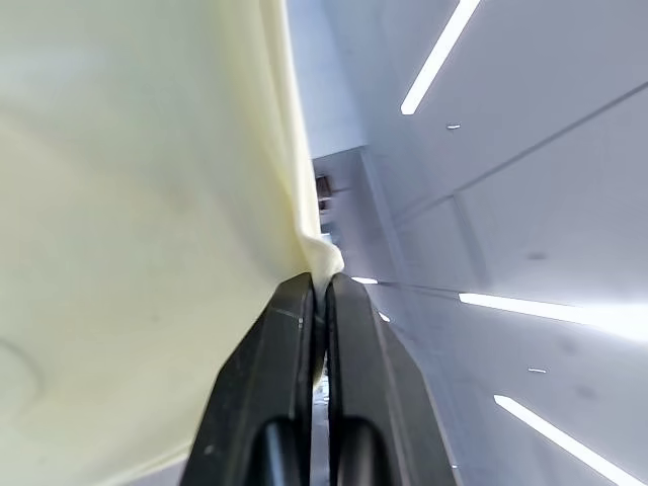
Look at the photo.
- Give me the range from the camera to pixel <264, 328>. (Unit: cm)
= 6.8
- Give me the range from the camera to pixel <332, 290>. (Unit: cm)
= 7.7
- Give me the range from the camera to pixel <299, 289>. (Unit: cm)
= 7.9
- Give me the range from the camera to pixel <311, 239>. (Unit: cm)
= 8.4
- Give me the range from the camera to pixel <418, 374>. (Unit: cm)
= 6.0
